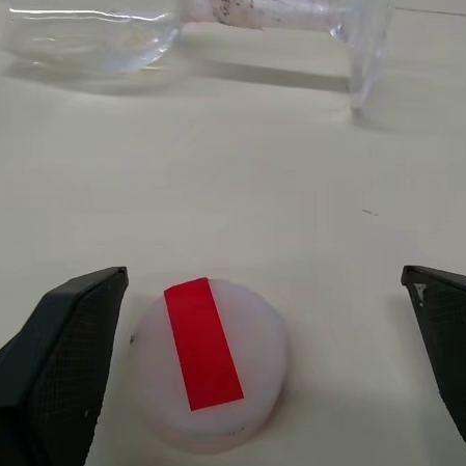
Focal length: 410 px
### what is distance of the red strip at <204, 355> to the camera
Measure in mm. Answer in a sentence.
The estimated depth of the red strip at <204, 355> from the camera is 90 mm.

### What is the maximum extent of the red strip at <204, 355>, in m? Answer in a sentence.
End to end, the red strip at <204, 355> spans about 0.029 m.

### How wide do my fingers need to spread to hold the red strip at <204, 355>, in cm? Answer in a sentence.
The red strip at <204, 355> is roughly 1.1 cm across.

